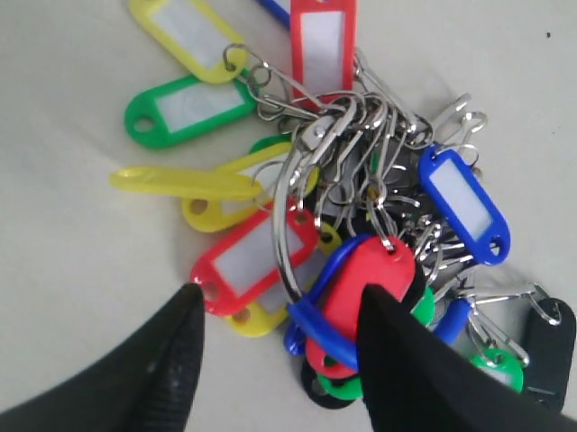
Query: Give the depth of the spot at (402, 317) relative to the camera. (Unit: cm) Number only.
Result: 9.8
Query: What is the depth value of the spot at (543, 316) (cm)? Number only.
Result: 16.7
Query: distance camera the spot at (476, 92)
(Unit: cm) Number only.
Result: 18.3
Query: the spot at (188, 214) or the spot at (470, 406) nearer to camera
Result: spot at (470, 406)
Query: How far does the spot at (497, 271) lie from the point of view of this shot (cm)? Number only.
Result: 17.4
